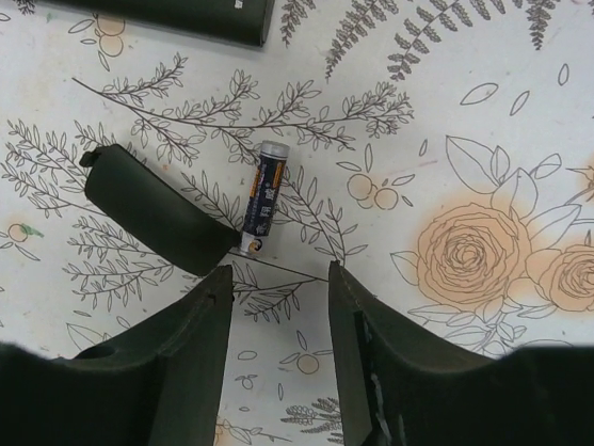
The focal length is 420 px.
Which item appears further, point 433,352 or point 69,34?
point 69,34

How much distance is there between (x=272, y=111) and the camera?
0.15 m

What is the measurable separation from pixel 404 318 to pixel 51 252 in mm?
146

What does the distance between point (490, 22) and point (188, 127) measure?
0.11 m

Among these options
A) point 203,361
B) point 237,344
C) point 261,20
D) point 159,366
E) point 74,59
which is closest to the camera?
point 159,366

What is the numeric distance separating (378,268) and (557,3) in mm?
103

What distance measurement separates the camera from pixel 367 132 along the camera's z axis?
0.479 ft

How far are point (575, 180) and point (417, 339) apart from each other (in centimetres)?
10.1

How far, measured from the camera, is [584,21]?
132 mm

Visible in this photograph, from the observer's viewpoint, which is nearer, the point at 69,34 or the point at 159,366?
the point at 159,366

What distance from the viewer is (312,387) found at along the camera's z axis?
176 millimetres

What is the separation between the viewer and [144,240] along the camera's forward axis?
15.6 centimetres

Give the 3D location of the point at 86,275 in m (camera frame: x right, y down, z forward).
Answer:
(-0.087, 0.022, 0.171)

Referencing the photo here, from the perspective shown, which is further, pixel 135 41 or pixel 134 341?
pixel 135 41

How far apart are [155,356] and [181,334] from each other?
14 millimetres

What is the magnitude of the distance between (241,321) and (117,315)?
53 millimetres

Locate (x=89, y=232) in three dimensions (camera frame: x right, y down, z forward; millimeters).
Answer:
(-84, 4, 165)

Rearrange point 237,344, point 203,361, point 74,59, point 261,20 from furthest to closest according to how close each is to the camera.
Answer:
point 237,344
point 74,59
point 261,20
point 203,361

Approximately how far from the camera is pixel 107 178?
0.15m

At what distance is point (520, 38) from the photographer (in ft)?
0.44

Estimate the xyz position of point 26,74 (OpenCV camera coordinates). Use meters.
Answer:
(-0.100, -0.055, 0.150)

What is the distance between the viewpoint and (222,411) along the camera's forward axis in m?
0.18

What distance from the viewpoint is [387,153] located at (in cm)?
14.7
